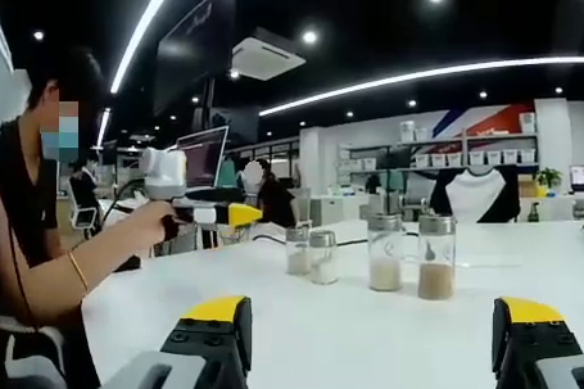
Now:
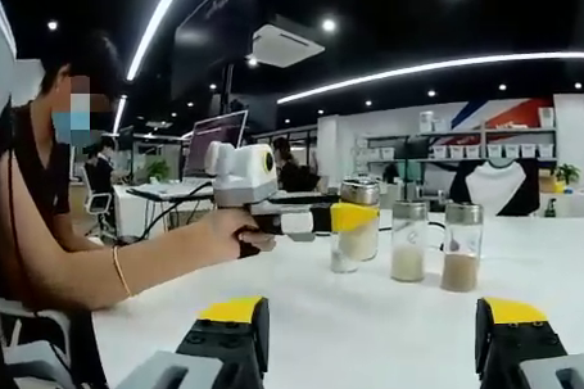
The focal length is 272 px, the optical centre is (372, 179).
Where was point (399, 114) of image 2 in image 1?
[381, 125]
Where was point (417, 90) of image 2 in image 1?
[398, 100]
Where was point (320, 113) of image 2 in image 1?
[301, 125]
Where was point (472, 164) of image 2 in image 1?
[452, 173]
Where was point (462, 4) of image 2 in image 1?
[440, 14]
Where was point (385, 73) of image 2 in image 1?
[366, 84]
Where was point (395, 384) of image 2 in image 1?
[372, 387]
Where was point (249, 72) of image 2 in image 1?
[231, 85]
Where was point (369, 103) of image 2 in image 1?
[350, 114]
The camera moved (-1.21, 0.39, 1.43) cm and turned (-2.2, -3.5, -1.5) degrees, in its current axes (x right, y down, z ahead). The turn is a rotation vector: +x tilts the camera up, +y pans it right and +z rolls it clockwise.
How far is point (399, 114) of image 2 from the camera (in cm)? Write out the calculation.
Same point in image 1: (381, 125)
Lens distortion: small
With the camera's turn undone = (381, 125) rotated by (2.2, 3.5, 1.5) degrees = (399, 114)
Parallax in x = 399 - 399 = 0 px, too small to triangulate
Depth by eye ≈ 552.9 cm
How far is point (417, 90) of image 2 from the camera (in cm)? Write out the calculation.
Same point in image 1: (398, 100)
Lens distortion: small
With the camera's turn undone = (398, 100) rotated by (2.2, 3.5, 1.5) degrees = (418, 89)
Parallax in x = 418 - 417 = 1 px, too small to triangulate
Depth by eye ≈ 523.8 cm
